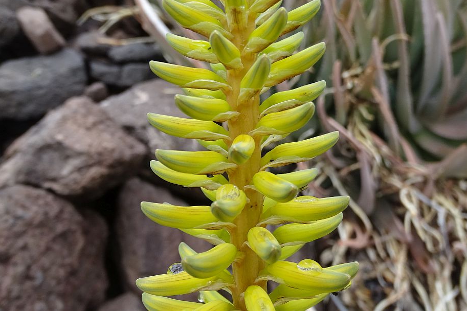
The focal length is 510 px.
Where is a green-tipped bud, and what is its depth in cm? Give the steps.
Pixel: (181, 284)
Endpoints: (137, 285), (232, 281)
Apparent span = √((232 - 137)² + (285 - 281)²) = 95 px
True span ≈ 2.7 cm
Depth = focal length × true span / apparent span = 510 × 2.7 / 95 = 14.5 cm
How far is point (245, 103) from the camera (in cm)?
14.2
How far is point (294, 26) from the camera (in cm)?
14.7
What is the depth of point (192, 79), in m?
0.147
